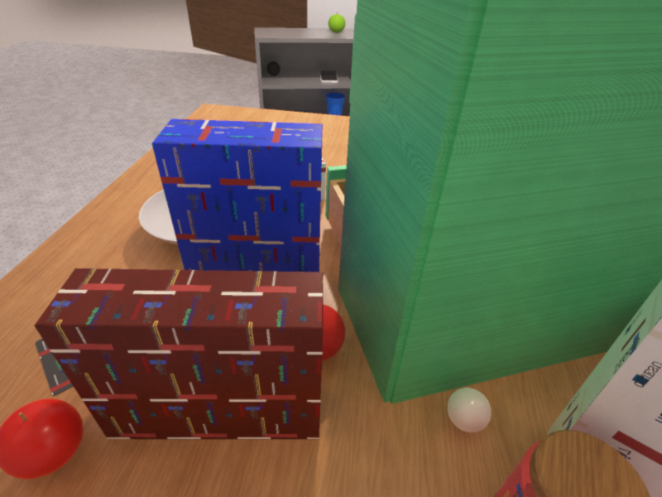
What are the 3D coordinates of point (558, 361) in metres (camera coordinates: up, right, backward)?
(-0.127, 0.255, -0.453)

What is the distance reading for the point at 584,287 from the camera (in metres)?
0.370

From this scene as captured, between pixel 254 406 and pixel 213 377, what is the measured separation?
0.051 meters

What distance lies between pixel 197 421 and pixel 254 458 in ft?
0.204

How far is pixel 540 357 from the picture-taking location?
0.435 metres

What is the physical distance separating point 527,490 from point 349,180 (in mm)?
298

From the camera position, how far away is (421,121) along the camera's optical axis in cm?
25.3

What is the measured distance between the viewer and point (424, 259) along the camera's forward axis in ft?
0.955

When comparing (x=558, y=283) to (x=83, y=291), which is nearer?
(x=83, y=291)

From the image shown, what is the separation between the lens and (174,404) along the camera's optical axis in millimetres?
337

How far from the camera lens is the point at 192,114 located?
3.262ft

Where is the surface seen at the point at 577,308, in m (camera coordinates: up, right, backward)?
(-0.058, 0.239, -0.391)

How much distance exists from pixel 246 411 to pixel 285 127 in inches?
10.79

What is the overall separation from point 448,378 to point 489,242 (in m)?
0.176

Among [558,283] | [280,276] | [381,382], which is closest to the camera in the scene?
[280,276]

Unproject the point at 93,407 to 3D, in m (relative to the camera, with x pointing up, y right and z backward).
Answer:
(-0.134, -0.199, -0.338)

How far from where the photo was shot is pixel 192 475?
1.153 feet

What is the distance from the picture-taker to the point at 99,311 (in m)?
0.283

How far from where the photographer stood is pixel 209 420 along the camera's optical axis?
354 millimetres

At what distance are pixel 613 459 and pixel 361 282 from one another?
24.7 cm

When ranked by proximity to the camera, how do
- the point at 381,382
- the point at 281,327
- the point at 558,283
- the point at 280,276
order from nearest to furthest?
the point at 281,327
the point at 280,276
the point at 558,283
the point at 381,382

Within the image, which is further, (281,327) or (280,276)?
(280,276)
